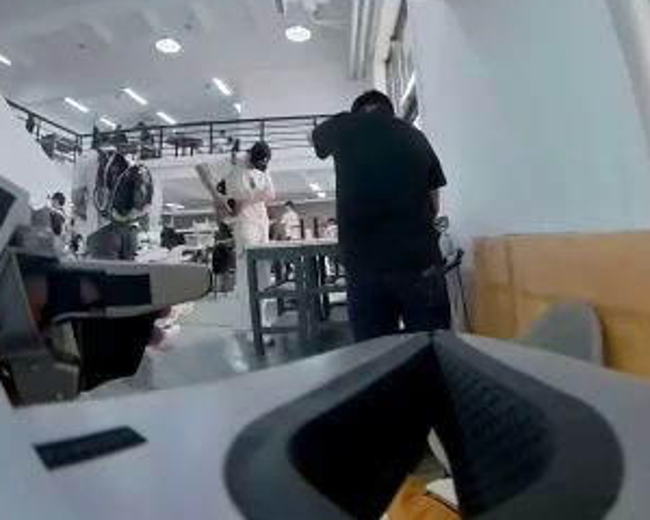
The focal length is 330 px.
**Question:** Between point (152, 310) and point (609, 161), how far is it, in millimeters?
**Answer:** roughly 1060 millimeters

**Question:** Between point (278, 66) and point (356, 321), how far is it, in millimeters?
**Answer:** roughly 4889 millimeters

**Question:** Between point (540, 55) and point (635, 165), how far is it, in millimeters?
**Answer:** roughly 618 millimeters

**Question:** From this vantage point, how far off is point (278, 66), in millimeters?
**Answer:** roughly 4757 millimeters

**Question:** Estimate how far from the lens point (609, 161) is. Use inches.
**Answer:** roughly 26.4 inches

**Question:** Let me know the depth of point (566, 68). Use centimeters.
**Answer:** roughly 75.0 centimeters

